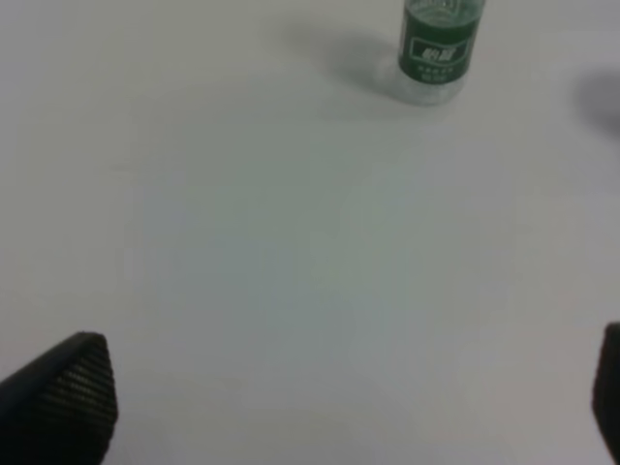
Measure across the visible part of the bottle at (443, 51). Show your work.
Physical size ≈ 5.2 cm
Endpoints: (400, 45), (470, 55)
Size in the image = sqrt((470 - 400)^2 + (55 - 45)^2) = 71 px
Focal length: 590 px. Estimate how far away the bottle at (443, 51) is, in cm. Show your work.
Depth = focal length * physical size / size in the image = 590 * 5.2 / 71 = 43.2 cm
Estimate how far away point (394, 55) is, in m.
0.508
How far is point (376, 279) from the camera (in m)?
0.371
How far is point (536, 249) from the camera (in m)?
0.387
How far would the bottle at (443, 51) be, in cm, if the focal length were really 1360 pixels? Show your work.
Depth = focal length * physical size / size in the image = 1360 * 5.2 / 71 = 99.6 cm
